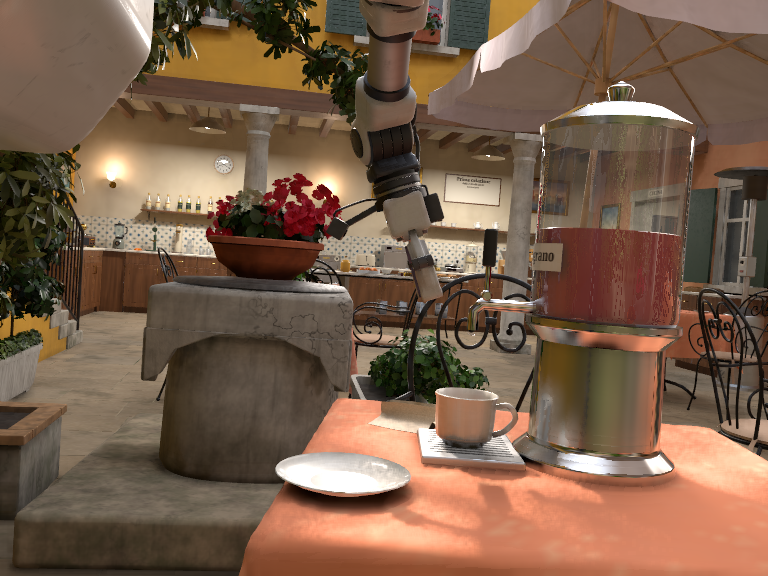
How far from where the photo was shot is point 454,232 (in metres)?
11.719

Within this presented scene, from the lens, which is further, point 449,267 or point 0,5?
point 449,267

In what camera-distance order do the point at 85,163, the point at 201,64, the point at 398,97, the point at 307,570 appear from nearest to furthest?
the point at 307,570, the point at 398,97, the point at 201,64, the point at 85,163

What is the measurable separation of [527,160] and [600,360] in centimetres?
809.8

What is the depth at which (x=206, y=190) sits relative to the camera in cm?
1106.5

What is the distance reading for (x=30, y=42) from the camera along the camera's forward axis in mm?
245

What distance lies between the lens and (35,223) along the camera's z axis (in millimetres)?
2072

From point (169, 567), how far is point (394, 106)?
6.050 feet

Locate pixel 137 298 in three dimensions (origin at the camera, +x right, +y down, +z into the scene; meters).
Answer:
(-3.532, 0.150, 10.377)

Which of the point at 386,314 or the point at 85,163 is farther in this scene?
the point at 85,163

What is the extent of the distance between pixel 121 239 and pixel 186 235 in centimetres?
95.5

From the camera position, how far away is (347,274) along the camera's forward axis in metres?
9.024

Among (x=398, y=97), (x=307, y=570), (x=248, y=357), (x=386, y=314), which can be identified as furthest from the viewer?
(x=386, y=314)

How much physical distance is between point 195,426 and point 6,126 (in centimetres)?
241.6

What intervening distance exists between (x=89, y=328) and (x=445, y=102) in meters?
5.272

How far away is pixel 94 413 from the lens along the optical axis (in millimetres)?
4190

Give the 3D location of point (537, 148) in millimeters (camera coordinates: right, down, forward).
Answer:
(1842, -1674, 8694)

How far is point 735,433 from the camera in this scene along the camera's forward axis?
2664 mm

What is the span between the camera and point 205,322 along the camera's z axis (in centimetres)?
253.0

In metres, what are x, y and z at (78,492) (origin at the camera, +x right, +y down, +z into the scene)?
(-1.003, 0.671, 2.377)

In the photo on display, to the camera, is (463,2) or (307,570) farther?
(463,2)

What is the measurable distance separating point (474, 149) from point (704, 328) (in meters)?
8.867

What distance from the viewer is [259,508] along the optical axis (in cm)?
234.9
